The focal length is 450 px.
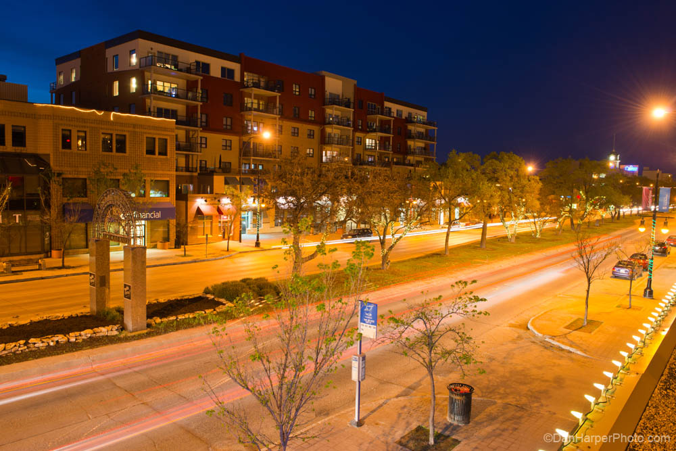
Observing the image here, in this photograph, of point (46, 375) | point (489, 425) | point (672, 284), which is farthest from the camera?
point (672, 284)

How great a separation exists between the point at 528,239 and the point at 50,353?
51.9m

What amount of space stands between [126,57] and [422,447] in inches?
1947

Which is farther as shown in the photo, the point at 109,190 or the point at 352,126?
the point at 352,126

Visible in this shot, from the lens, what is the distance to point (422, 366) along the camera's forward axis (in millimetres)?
14727

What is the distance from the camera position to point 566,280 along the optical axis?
1203 inches

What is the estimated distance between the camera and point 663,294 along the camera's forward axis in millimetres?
26750

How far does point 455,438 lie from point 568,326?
1204 centimetres

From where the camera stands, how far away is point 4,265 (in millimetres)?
28328

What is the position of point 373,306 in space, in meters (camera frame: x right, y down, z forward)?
(0.82, 1.87, 10.40)

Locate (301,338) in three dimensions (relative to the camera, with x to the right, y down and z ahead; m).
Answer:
(-0.61, 1.90, 7.61)

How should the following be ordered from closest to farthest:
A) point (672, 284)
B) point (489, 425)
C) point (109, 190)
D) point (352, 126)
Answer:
point (489, 425), point (109, 190), point (672, 284), point (352, 126)

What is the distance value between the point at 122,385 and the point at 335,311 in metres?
8.87

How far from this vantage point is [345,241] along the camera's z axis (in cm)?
5109

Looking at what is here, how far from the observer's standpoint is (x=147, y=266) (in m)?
32.3

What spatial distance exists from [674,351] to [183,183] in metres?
48.2

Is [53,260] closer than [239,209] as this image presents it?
Yes

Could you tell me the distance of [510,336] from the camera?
1816cm

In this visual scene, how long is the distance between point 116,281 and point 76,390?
16.4 metres

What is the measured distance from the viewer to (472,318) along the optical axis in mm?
20625

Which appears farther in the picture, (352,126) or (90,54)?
(352,126)

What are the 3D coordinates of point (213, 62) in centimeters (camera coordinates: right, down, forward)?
(-1468, -1918, 5312)

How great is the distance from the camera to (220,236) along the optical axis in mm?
47719
